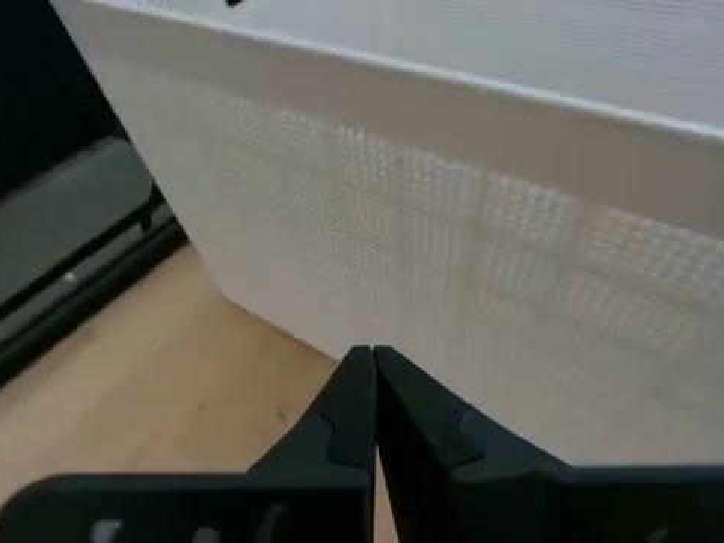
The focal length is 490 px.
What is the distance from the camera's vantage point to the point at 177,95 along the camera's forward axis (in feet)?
0.583

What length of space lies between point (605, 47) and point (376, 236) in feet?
0.920

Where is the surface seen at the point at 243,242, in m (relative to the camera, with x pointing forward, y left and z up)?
(0.235, 0.058, 0.014)

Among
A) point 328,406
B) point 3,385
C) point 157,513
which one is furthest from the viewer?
point 3,385

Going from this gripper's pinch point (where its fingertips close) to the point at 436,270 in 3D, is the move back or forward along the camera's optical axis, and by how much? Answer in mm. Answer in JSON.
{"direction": "forward", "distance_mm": 54}

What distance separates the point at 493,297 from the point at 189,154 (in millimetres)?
137

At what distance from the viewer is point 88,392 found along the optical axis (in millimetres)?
306

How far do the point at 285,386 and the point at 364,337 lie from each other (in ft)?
0.291

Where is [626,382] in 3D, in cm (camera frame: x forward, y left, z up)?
(15.4, -8.0, -3.4)

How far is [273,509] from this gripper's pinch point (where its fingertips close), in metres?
0.075

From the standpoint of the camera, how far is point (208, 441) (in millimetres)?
278

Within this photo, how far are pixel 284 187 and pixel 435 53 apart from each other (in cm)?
28.9

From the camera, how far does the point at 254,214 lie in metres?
0.208

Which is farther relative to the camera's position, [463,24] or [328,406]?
[463,24]

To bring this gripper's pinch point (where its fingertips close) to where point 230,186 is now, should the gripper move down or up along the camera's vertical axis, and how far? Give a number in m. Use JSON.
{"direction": "up", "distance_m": 0.056}

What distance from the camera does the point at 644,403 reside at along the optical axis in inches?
6.19

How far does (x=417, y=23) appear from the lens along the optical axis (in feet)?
1.332

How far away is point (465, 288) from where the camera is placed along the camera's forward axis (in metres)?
0.162

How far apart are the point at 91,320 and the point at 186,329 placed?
3.04 inches

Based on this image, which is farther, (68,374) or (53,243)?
(53,243)

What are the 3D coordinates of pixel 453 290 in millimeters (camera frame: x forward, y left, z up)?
(167, -30, -6)

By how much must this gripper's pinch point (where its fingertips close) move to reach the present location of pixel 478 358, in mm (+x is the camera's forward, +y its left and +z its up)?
(80, -43, -13)

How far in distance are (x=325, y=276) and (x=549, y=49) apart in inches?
10.71

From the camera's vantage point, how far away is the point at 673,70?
1.098ft

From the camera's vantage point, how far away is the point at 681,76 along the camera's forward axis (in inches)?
13.17

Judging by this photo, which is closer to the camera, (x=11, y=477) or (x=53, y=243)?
(x=11, y=477)

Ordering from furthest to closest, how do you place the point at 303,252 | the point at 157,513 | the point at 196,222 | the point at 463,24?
the point at 463,24 → the point at 196,222 → the point at 303,252 → the point at 157,513
